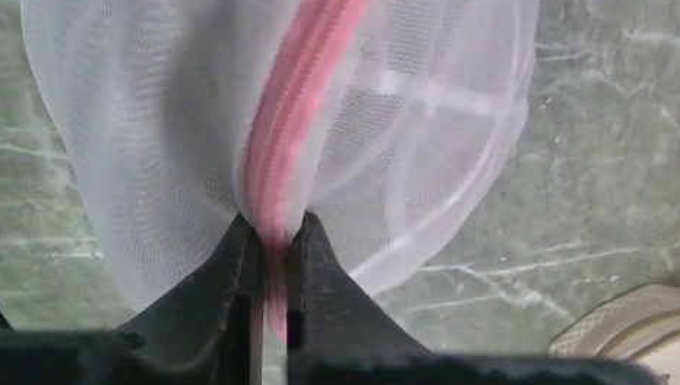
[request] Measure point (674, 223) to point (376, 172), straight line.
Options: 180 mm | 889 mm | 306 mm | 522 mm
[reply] 306 mm
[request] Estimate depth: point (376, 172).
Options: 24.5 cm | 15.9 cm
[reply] 15.9 cm
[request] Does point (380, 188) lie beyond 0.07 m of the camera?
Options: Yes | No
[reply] Yes
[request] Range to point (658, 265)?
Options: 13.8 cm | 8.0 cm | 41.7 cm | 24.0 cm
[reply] 41.7 cm
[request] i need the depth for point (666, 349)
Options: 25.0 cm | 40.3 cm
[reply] 40.3 cm
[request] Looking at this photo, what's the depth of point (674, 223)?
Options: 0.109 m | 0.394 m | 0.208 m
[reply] 0.394 m
